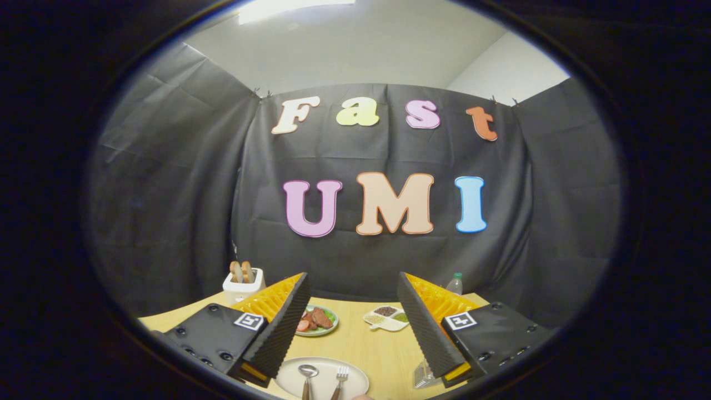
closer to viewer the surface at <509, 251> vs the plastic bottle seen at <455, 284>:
the plastic bottle seen at <455, 284>
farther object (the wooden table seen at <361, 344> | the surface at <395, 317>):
the surface at <395, 317>
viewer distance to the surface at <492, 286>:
0.682 m
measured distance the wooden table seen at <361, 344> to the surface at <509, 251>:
0.852 m
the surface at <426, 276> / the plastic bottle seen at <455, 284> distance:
0.285 m
